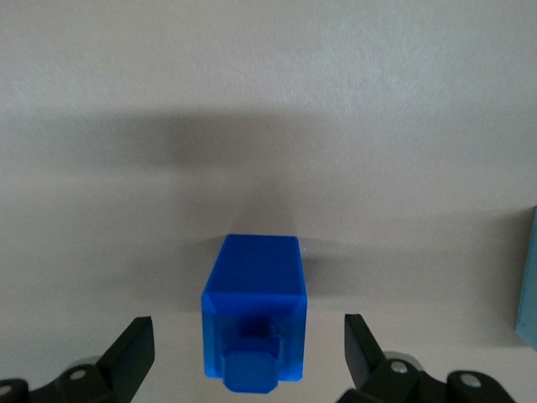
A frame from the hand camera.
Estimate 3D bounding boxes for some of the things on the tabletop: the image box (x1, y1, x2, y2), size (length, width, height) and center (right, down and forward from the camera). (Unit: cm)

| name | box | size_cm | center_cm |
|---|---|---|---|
| blue plastic block | [201, 234, 307, 393] | [4.5, 4.4, 8.5] | [-0.6, 5.1, 17.0] |

